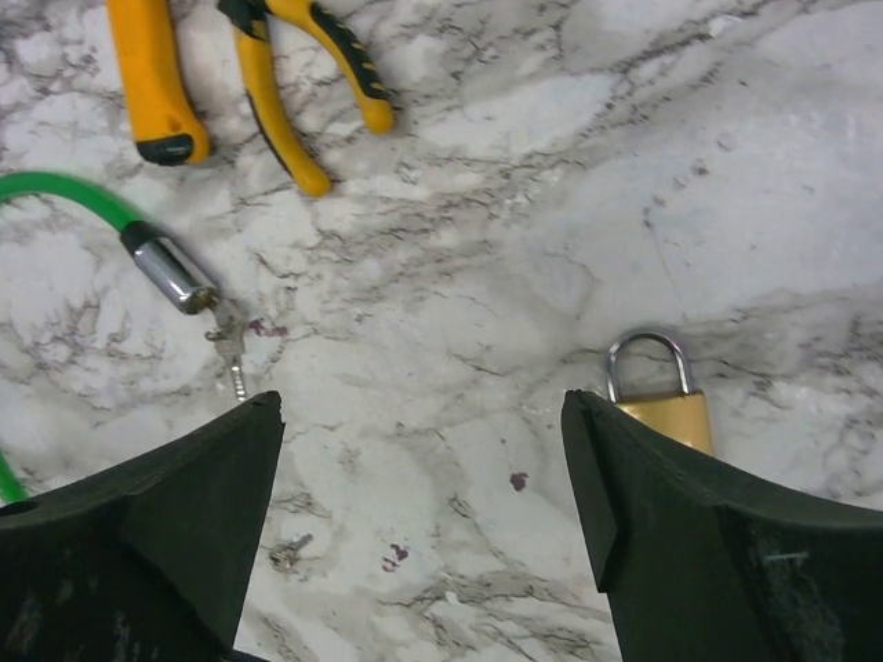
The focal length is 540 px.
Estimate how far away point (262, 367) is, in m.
0.282
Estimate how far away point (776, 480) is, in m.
0.197
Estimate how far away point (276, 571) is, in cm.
30.9
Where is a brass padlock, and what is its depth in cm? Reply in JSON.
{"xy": [676, 414], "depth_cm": 19.4}
